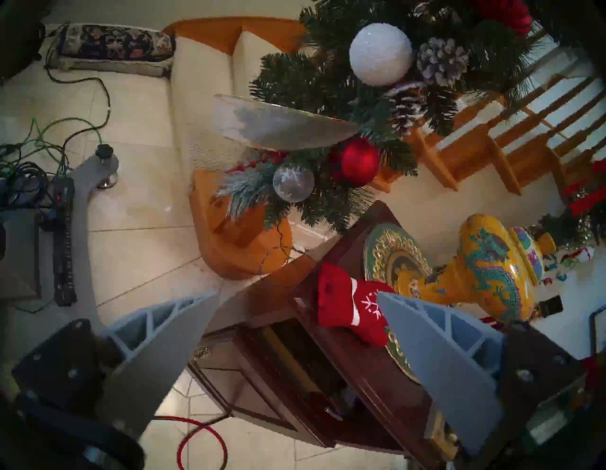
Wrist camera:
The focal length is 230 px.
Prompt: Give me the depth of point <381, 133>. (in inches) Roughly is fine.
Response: Its depth is about 9 in.

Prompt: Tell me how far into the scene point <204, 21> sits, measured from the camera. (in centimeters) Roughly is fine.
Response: The depth is 114 cm.

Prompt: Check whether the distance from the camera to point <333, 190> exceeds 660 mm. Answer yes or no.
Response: no

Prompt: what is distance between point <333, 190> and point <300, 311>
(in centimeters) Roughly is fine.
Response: Around 26 cm, point to point.

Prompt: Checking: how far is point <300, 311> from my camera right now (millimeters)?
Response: About 223 mm.

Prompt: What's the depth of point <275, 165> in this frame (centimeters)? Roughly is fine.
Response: It's about 43 cm away.

